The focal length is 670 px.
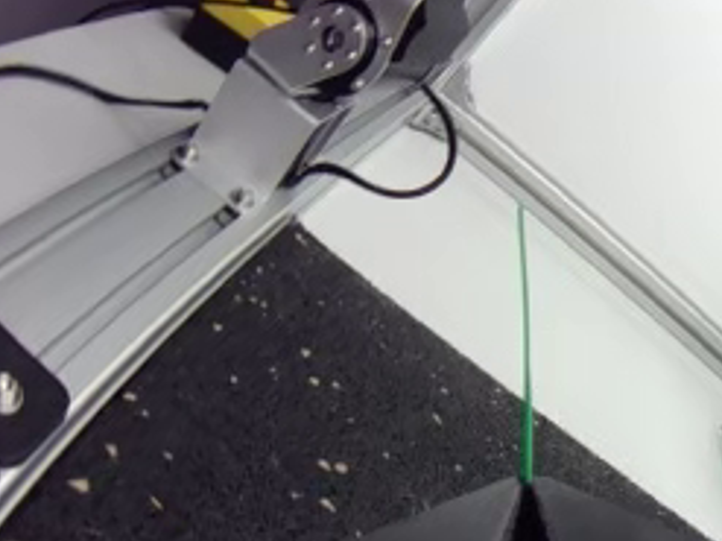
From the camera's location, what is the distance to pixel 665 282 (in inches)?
28.31

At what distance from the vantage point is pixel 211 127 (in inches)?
13.88

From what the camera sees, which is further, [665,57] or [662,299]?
[662,299]

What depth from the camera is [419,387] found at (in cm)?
36.9

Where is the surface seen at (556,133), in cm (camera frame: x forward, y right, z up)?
(71.7, 21.5, 15.8)

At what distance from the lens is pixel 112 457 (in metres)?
0.235

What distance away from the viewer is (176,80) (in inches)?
19.13

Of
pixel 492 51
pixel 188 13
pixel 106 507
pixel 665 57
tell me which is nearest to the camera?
pixel 106 507

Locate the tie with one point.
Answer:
(527,399)

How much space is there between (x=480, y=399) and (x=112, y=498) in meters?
0.240

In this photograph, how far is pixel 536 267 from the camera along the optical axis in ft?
2.023

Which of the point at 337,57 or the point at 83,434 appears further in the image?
the point at 337,57

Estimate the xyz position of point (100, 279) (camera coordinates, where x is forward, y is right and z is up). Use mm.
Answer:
(264, -110, -2)

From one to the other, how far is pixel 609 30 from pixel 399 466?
551 mm

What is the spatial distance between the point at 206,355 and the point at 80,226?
0.269 ft

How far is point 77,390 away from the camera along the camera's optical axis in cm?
21.9

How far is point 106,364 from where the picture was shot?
23.4cm

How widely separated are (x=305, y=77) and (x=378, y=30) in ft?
0.143
